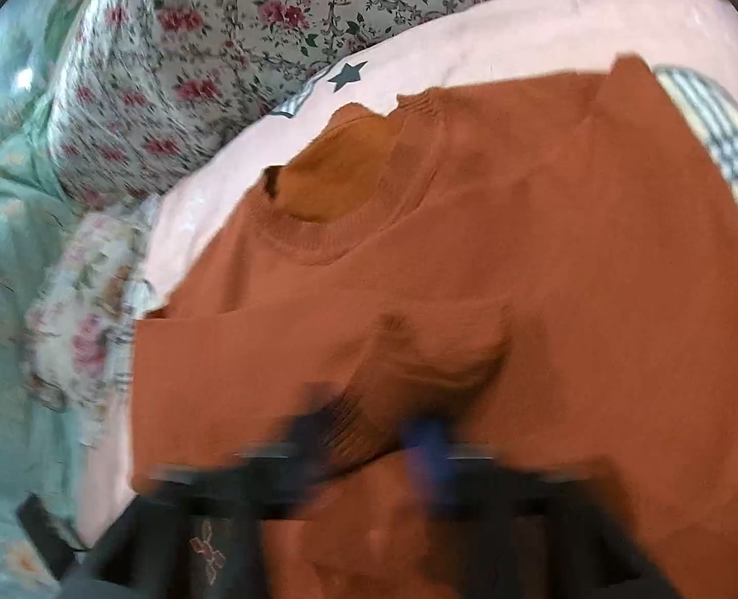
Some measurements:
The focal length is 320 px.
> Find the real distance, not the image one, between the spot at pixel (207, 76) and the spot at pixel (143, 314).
approximately 36.4 cm
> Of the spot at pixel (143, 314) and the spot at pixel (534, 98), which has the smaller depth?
the spot at pixel (534, 98)
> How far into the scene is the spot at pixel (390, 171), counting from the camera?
approximately 18.8 cm
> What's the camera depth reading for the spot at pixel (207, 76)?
approximately 30.8 cm
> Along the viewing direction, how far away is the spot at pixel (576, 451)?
approximately 9.4 cm
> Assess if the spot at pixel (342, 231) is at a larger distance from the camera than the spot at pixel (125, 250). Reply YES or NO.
NO
